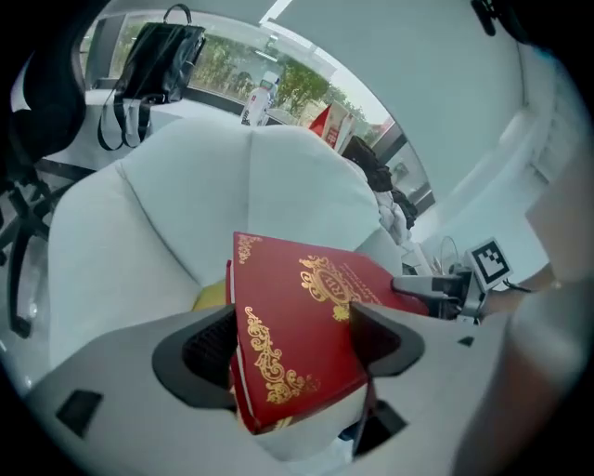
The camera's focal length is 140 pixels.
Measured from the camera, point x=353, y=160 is 25 in away.
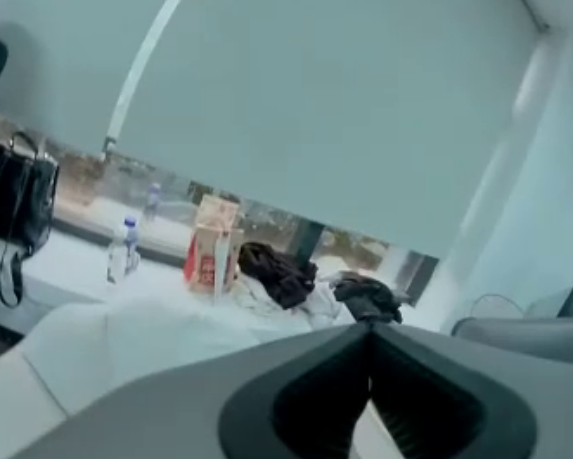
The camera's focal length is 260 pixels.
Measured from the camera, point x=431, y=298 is 59 in away.
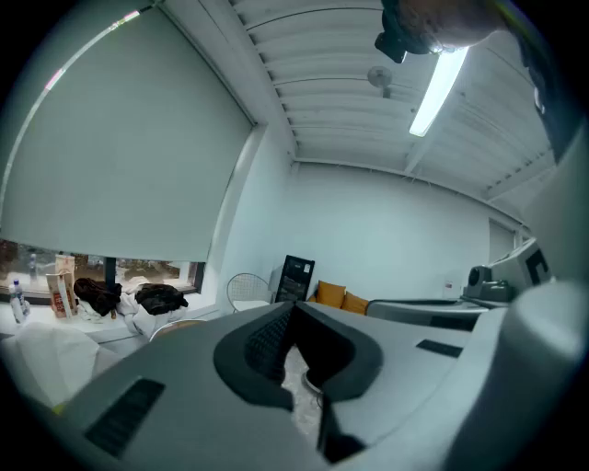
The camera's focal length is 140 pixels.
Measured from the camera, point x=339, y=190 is 87 in away.
